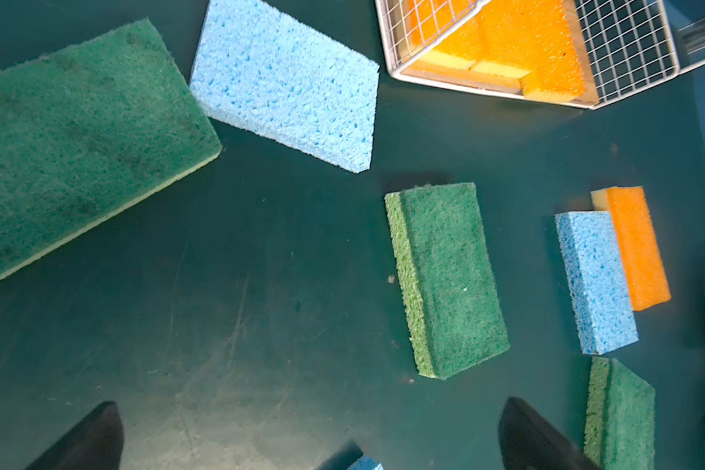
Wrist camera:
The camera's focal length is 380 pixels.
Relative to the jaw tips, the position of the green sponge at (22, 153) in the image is higher.
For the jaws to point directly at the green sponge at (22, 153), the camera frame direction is up.
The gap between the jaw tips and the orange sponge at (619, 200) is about 42 cm.
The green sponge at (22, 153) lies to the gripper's left.
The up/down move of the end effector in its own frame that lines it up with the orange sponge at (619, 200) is 9 cm down.
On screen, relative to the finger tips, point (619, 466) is lower.
